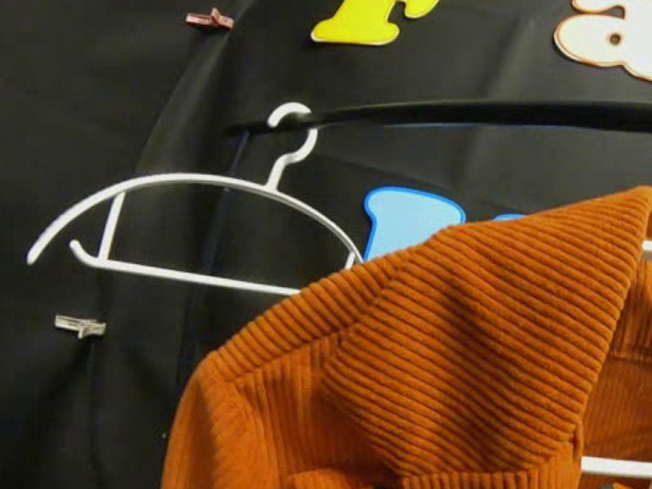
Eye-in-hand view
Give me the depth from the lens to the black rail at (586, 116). 19.9 centimeters
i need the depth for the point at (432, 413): 12.3 centimeters
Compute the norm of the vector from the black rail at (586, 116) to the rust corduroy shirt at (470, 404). 17.6 centimeters
